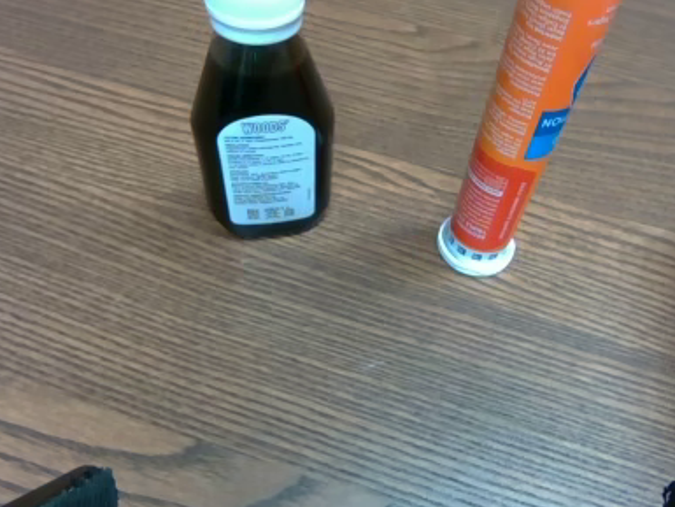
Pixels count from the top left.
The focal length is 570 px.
Q: Which way would a fan aimed from the white cap located at 256,9 at the orange tube push the air, right or left as seen by the camera?
(a) right (b) left
A: a
Q: Shove the orange tube away from the white cap located at 256,9: does it go right or left in this picture?
(a) left (b) right
A: b
